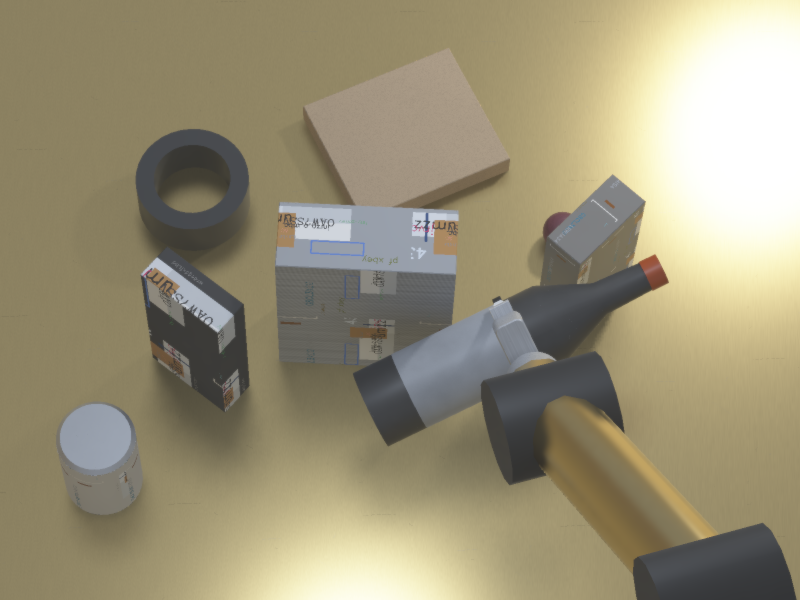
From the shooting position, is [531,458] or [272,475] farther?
[272,475]

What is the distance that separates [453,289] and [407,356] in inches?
2.96

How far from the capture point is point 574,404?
228.7 centimetres

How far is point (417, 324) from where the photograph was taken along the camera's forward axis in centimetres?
267.4

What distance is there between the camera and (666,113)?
113.97 inches

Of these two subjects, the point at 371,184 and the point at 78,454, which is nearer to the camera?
the point at 78,454

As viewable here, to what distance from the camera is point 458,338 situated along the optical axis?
8.535 ft

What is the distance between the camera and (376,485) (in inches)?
106.86

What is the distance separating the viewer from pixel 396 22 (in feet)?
9.63

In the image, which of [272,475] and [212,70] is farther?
[212,70]

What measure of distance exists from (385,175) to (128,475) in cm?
42.0

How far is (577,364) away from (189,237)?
599mm

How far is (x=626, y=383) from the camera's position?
276.5 cm

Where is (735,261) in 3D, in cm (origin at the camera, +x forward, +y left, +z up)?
(282.4, -33.5, 3.8)

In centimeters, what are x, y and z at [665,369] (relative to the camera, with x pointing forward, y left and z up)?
(277.2, -26.0, -6.8)

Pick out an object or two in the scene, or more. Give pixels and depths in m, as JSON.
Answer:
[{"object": "can", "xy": [99, 458], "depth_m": 2.602}]

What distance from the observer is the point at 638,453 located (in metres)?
2.22

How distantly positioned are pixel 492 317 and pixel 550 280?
12.3cm
